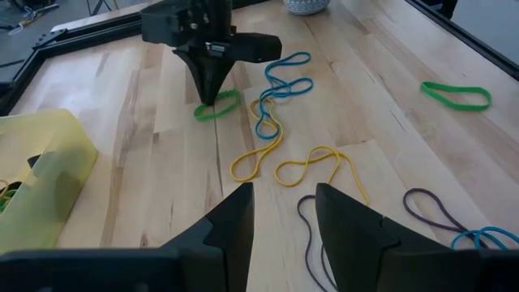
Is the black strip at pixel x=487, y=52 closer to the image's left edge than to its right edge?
no
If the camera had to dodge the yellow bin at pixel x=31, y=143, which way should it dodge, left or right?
right
